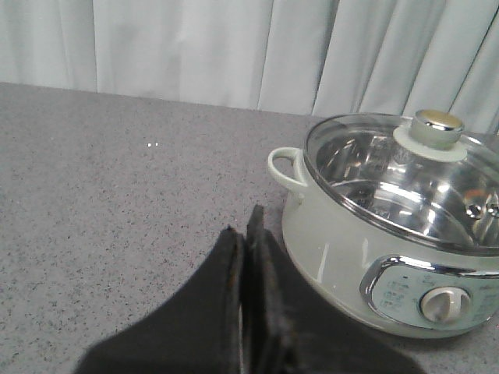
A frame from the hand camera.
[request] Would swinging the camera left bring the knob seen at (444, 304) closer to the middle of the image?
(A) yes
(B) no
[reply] B
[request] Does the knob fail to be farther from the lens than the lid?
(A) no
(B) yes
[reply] B
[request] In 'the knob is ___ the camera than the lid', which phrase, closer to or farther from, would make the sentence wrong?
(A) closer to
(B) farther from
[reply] B
